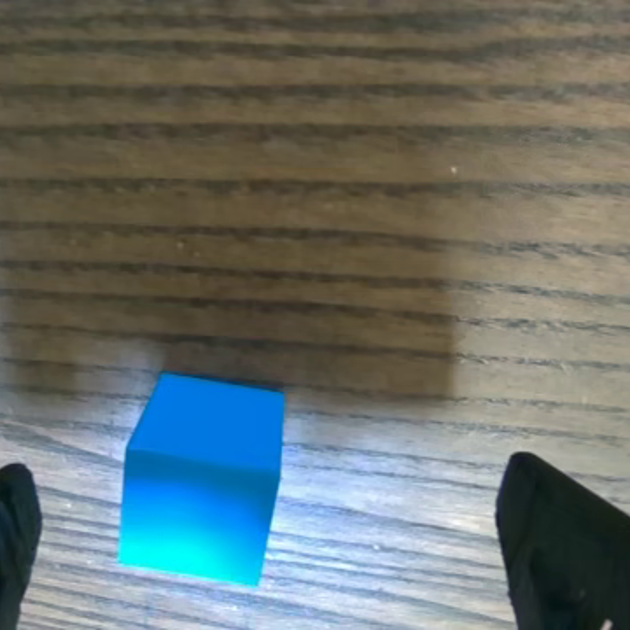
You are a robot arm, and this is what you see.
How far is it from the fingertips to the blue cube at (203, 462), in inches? Roughly 0.4 inches
